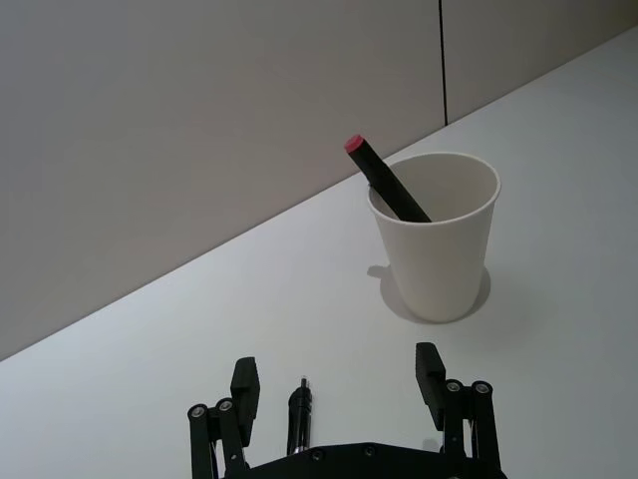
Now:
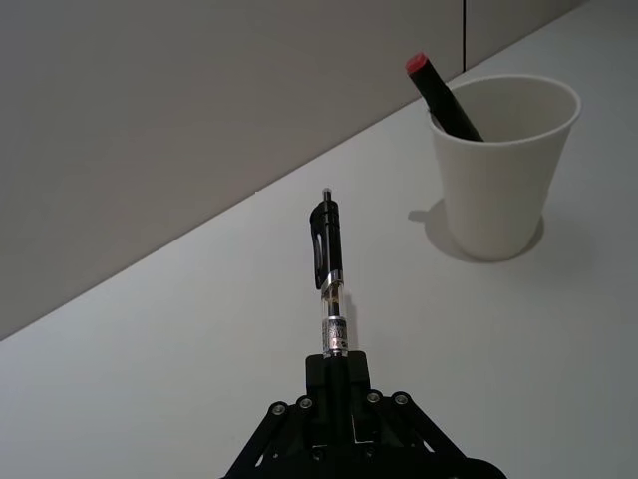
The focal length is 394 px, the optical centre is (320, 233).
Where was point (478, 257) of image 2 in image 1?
[425, 318]
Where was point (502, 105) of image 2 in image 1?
[445, 177]
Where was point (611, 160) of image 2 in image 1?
[567, 223]
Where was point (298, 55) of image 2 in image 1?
[277, 116]
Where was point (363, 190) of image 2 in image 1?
[332, 243]
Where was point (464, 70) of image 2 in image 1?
[445, 124]
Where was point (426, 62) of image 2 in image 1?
[362, 142]
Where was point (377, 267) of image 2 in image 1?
[331, 323]
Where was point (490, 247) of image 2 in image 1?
[434, 311]
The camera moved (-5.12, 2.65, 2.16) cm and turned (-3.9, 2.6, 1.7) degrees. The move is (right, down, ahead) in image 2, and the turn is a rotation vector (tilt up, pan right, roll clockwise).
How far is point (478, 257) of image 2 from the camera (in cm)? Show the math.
Match in image 1: (425, 318)
Lens distortion: small
Corrected for the turn = (425, 318) rotated by (3.9, -2.6, -1.7) degrees = (407, 287)
Disparity in x = 407 - 478 = -71 px
Pixels from centre = 407 - 320 = 87 px
Depth = (focal length * move right - pixels from centre * move ahead) / disparity = (394 * (-5.12) - 87 * 2.16) / (-71) = (-2017.28 - 187.92) / (-71) = -2205.2 / (-71) = 31.1 cm
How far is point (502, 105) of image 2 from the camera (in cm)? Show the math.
Match in image 1: (445, 177)
Lens distortion: small
Corrected for the turn = (445, 177) rotated by (3.9, -2.6, -1.7) degrees = (425, 147)
Disparity in x = 425 - 502 = -77 px
Pixels from centre = 425 - 320 = 105 px
Depth = (focal length * move right - pixels from centre * move ahead) / disparity = (394 * (-5.12) - 105 * 2.16) / (-77) = (-2017.28 - 226.8) / (-77) = -2244.08 / (-77) = 29.1 cm
